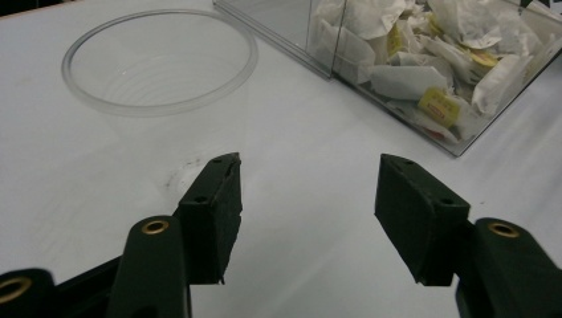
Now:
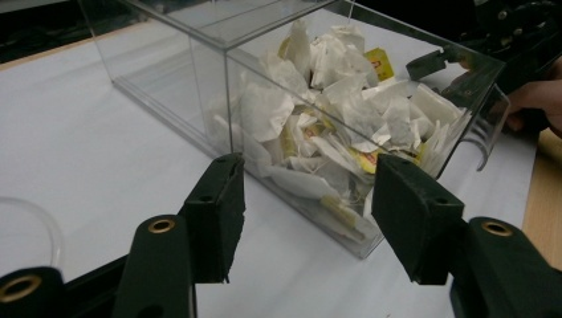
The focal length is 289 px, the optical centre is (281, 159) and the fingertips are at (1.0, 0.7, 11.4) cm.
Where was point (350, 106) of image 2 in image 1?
[462, 9]
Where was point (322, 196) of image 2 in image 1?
[426, 90]
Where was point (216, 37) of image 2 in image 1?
out of view
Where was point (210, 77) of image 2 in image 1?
out of view
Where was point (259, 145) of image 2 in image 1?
[365, 43]
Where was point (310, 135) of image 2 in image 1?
[420, 34]
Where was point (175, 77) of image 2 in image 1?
out of view
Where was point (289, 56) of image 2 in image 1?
out of view
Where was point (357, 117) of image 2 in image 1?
[469, 18]
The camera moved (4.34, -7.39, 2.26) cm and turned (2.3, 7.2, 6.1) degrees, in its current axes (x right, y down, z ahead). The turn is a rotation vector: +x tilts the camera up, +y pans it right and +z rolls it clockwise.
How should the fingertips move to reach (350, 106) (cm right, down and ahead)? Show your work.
In image 1: (462, 9)
Lens distortion: small
With the camera's turn undone = (462, 9) rotated by (-2.3, -7.2, -6.1) degrees = (397, 17)
Parallax in y = 17 - 106 = -89 px
Pixels from centre = 17 - 159 = -142 px
Depth = (focal length × move down - pixels from centre × move ahead) / parallax = (289 × (-7.39) - (-142) × 2.26) / (-89) = (-2135.71 - (-320.92)) / (-89) = -1814.79 / (-89) = 20.4 cm
Right of the camera = (x - centre x) × depth / focal length = (350 - 281) × 20.4 / 289 = 4.9 cm
Down from the camera = (y - centre y) × depth / focal length = (106 - 159) × 20.4 / 289 = -3.7 cm
From the fingertips = (right, down, depth) - fingertips = (4.9, -3.7, 20.4) - (1.0, 0.7, 11.4) = (3.9, -4.4, 9.0) cm
Between the fingers? no
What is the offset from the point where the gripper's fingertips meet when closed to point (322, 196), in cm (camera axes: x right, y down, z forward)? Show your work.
In image 1: (426, 90)
Lens distortion: small
With the camera's turn undone = (426, 90) rotated by (-2.3, -7.2, -6.1) degrees = (375, 93)
Parallax in y = 93 - 196 = -103 px
Pixels from centre = 93 - 159 = -66 px
Depth = (focal length × move down - pixels from centre × move ahead) / parallax = (289 × (-7.39) - (-66) × 2.26) / (-103) = (-2135.71 - (-149.16)) / (-103) = -1986.55 / (-103) = 19.3 cm
Right of the camera = (x - centre x) × depth / focal length = (322 - 281) × 19.3 / 289 = 2.7 cm
Down from the camera = (y - centre y) × depth / focal length = (196 - 159) × 19.3 / 289 = 2.5 cm
From the fingertips = (right, down, depth) - fingertips = (2.7, 2.5, 19.3) - (1.0, 0.7, 11.4) = (1.7, 1.8, 7.9) cm
Between the fingers? no
